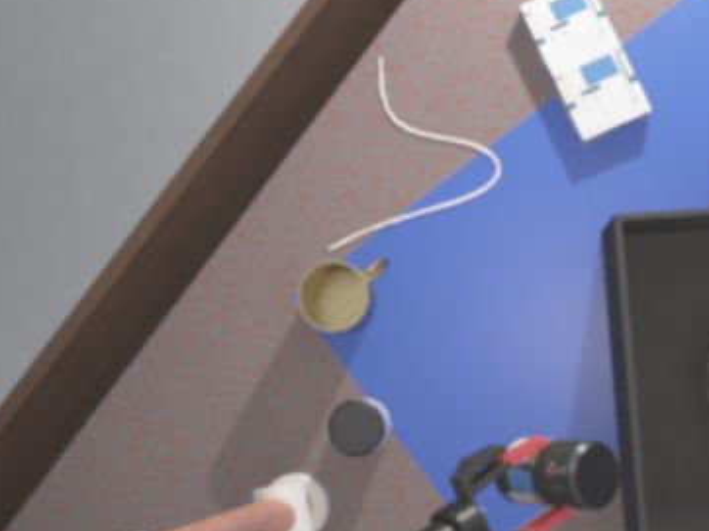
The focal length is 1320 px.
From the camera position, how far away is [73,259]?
2.49 m

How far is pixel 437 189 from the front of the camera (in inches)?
65.74

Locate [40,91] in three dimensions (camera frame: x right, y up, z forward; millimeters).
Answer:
(-608, 337, 2530)

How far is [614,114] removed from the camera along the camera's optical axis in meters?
1.62

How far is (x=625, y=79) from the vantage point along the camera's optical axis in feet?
5.32

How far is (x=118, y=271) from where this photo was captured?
1.55 meters

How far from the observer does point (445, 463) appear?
1.64m

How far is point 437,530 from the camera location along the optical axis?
123.2 cm

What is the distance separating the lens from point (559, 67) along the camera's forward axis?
5.349 ft

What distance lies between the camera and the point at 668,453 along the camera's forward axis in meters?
1.61

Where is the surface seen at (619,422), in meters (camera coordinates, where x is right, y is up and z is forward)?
(0.315, -0.186, 1.576)
